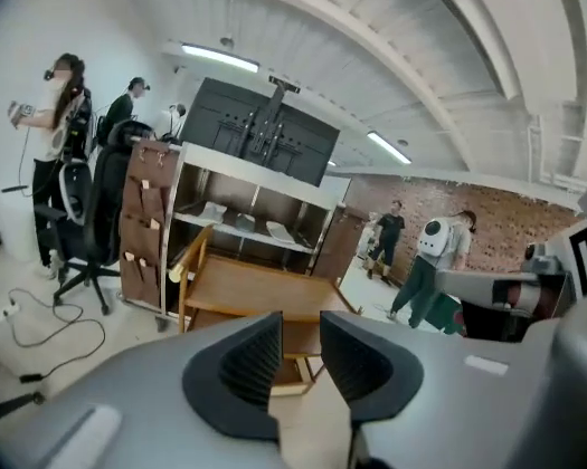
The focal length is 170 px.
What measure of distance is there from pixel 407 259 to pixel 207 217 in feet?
12.835

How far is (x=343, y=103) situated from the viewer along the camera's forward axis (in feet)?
8.582

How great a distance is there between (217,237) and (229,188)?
0.365 meters

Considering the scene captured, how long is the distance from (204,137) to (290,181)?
0.889 metres

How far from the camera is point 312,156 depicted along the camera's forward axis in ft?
4.267

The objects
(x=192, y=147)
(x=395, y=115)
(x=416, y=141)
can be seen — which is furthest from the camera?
(x=416, y=141)

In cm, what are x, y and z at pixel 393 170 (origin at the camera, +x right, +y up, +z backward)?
(287.5, 187.8, -425.7)

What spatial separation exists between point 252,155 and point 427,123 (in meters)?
2.972

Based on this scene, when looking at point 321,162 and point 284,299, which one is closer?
point 284,299

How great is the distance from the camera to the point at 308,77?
2.171 meters

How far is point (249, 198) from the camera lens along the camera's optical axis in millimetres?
1147

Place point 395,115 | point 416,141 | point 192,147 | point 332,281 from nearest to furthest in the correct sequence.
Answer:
point 192,147, point 332,281, point 395,115, point 416,141

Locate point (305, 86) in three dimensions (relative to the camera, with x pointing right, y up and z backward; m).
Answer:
(0.191, 2.690, -2.462)

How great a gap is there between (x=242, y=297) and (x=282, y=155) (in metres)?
1.091

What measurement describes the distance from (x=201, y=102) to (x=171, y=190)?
899 mm

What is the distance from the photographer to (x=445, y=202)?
277.7cm

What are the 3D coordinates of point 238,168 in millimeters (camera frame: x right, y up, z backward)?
(-230, 277, -663)

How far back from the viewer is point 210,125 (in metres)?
1.064

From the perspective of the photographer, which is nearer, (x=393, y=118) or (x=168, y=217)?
(x=168, y=217)

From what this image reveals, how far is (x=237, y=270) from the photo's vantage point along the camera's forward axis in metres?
0.679

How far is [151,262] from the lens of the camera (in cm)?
71.8

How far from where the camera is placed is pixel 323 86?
230.6cm

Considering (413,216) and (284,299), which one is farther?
(413,216)
